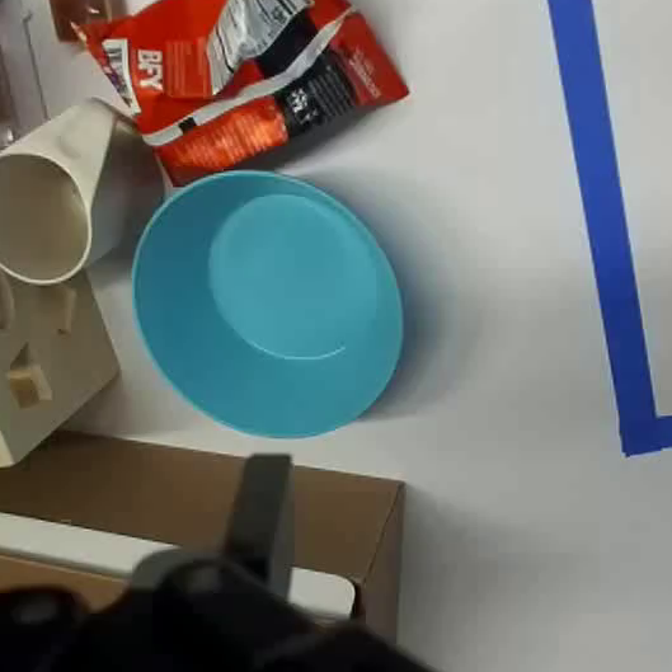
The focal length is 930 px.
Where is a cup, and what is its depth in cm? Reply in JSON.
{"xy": [93, 193], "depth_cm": 52.6}
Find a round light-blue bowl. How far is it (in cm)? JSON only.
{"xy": [262, 280], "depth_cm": 62.9}
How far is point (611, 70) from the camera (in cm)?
52.9
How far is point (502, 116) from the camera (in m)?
0.555
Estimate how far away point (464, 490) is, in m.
0.676
